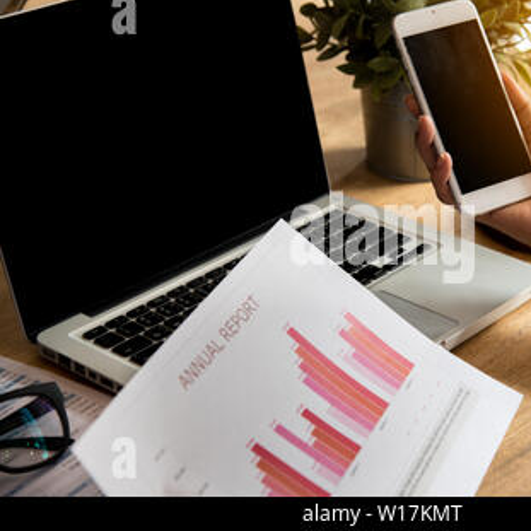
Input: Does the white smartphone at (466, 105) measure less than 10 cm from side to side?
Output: Yes
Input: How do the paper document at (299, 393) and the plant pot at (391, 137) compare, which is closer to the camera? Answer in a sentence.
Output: Comparing the paper document at (299, 393) and the plant pot at (391, 137), the smaller distance from the camera belongs to the paper document.
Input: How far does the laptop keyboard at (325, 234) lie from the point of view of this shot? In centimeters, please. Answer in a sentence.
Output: From where the picture was taken, the laptop keyboard at (325, 234) is about 89.4 cm away.
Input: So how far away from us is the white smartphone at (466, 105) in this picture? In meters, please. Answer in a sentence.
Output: The white smartphone at (466, 105) is at a depth of 0.882 m.
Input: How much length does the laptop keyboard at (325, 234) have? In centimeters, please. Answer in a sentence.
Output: The real-world length of the laptop keyboard at (325, 234) comes to approximately 24.7 cm.
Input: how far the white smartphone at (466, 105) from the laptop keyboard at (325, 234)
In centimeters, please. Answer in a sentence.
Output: Measured in 3D, the distance from the white smartphone at (466, 105) to the laptop keyboard at (325, 234) is 13.9 cm.
